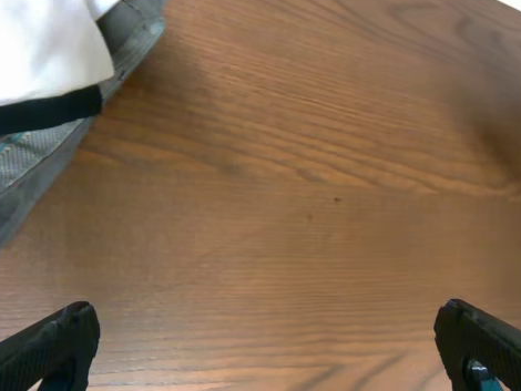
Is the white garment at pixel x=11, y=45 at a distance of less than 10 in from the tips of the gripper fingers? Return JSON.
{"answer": true}
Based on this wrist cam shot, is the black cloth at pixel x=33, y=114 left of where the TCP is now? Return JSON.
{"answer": true}
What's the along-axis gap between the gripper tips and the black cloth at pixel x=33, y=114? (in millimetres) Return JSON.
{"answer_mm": 125}
